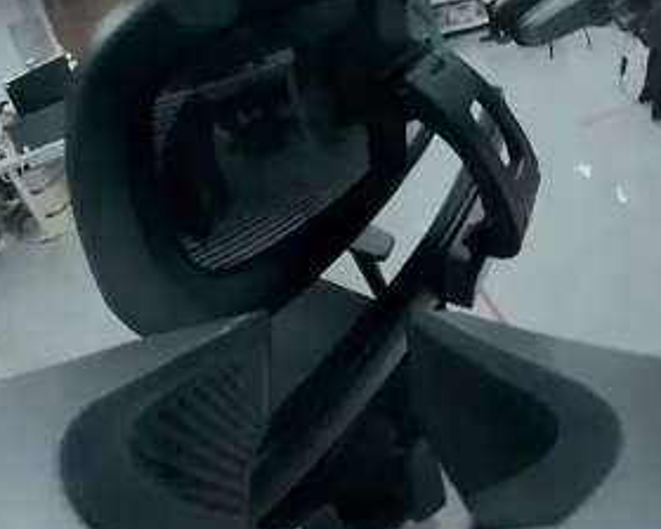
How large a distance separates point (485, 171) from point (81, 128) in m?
0.174

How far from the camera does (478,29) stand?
391.0 cm

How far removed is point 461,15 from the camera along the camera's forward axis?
12.379 ft

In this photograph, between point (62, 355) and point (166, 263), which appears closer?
point (166, 263)

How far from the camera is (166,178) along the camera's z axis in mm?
154

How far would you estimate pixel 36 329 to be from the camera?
6.443 feet

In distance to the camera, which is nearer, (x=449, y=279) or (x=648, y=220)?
(x=449, y=279)

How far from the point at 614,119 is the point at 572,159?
1.871 ft

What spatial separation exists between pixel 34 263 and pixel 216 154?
134.22 inches

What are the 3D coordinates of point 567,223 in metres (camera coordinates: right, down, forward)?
(1.051, -0.125, 1.434)

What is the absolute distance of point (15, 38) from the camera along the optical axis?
3.191 metres

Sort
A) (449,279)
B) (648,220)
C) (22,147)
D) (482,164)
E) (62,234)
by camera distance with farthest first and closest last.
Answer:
(62,234) > (22,147) > (648,220) > (449,279) > (482,164)

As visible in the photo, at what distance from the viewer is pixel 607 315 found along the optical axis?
1.113 m

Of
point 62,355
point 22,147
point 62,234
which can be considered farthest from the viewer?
point 62,234

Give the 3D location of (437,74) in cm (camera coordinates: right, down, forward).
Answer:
(6.2, -10.3, 17.4)

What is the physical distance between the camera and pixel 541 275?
4.341ft

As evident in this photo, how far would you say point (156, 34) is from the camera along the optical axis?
0.105 m

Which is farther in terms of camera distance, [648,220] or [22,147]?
[22,147]

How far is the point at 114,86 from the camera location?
0.113 metres

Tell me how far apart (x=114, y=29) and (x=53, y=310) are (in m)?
2.634

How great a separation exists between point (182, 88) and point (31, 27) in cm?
611.9

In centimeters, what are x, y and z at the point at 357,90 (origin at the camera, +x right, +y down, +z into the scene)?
(1.6, -10.0, 19.0)

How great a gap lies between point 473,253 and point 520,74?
3.346 metres
